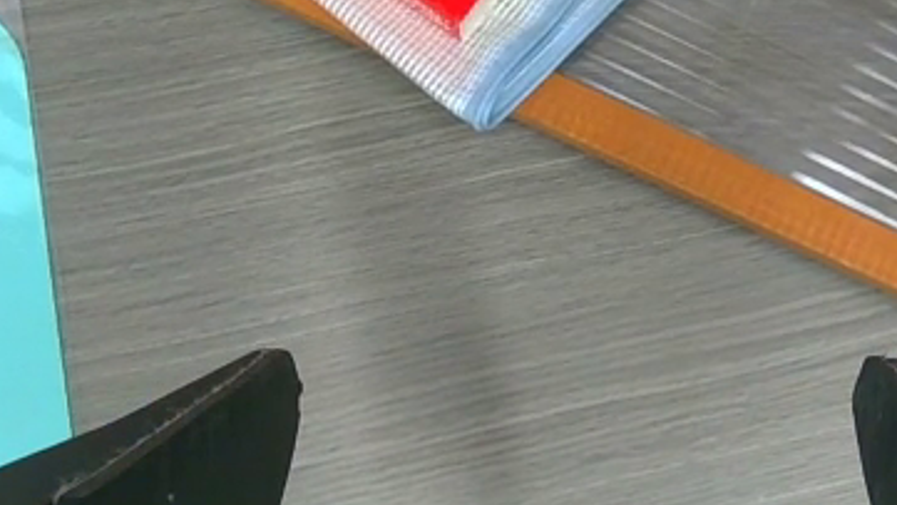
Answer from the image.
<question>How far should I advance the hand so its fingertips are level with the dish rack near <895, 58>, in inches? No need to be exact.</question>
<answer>9 inches</answer>
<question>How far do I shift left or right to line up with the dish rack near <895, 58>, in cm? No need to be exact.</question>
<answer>right: 12 centimetres</answer>
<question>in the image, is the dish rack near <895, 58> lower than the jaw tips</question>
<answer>no</answer>
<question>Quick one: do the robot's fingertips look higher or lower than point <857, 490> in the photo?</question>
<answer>higher</answer>
